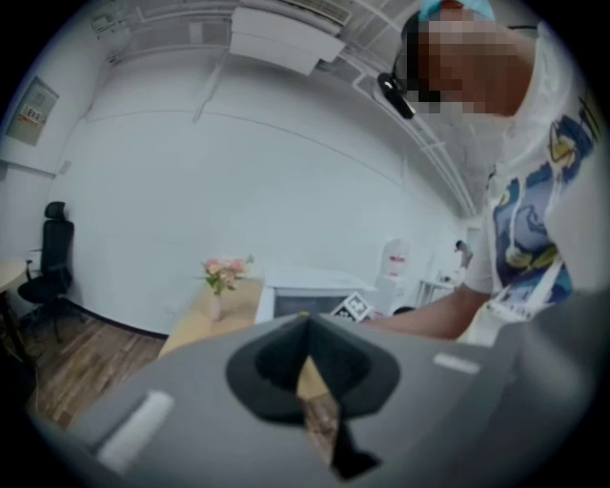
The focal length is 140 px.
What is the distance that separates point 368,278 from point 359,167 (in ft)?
4.47

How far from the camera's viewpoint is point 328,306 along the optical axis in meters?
0.63

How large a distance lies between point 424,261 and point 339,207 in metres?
2.37

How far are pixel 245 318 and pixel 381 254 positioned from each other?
1.75 metres

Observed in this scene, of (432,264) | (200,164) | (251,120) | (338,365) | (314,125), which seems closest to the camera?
(338,365)

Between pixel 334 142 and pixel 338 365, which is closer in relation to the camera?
pixel 338 365

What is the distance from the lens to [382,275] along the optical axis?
1.74 m

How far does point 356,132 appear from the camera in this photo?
147.7 cm

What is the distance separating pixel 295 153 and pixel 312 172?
0.23 m

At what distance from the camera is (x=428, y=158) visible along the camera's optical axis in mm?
2329

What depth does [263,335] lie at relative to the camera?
0.08 meters

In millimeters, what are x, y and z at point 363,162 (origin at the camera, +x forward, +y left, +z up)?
(1537, -694, 982)

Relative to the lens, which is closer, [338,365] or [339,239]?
[338,365]

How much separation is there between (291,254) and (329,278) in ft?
2.35

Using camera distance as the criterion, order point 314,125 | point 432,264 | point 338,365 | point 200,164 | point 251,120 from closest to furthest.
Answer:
point 338,365 < point 200,164 < point 251,120 < point 314,125 < point 432,264

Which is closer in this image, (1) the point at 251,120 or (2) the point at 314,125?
(1) the point at 251,120

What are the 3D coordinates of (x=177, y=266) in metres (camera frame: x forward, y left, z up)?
(0.889, 0.994, -0.178)

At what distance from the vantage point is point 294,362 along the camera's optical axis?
0.277ft

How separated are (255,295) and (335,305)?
50.9 cm

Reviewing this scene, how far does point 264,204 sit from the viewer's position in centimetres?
112.8

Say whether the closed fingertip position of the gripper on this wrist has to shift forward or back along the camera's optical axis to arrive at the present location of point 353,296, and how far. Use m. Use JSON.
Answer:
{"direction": "forward", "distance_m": 0.268}

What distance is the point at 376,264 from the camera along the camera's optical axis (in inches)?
68.22

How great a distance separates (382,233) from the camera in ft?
5.72

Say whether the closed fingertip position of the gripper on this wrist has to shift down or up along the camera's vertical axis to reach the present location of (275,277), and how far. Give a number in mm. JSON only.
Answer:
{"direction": "down", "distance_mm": 68}

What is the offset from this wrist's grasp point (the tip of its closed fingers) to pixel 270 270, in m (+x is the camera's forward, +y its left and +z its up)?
(0.470, 0.157, -0.058)

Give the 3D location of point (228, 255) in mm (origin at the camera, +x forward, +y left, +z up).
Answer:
(1046, 612, -98)

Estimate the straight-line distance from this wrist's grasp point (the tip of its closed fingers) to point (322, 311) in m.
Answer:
0.63
